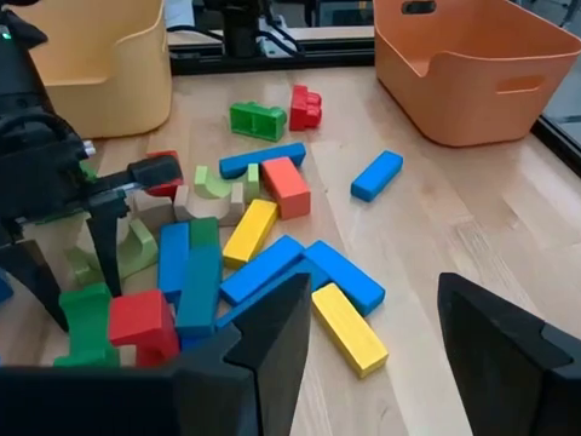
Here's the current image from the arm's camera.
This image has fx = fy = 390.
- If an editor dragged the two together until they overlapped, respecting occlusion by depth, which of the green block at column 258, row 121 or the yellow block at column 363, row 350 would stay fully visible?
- the yellow block
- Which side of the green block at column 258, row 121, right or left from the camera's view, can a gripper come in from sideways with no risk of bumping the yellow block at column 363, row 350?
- left
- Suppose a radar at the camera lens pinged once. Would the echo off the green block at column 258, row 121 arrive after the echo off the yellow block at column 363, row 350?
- yes
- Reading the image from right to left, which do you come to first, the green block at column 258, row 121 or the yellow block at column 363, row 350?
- the yellow block
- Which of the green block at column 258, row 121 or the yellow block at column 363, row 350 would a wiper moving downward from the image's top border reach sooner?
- the green block
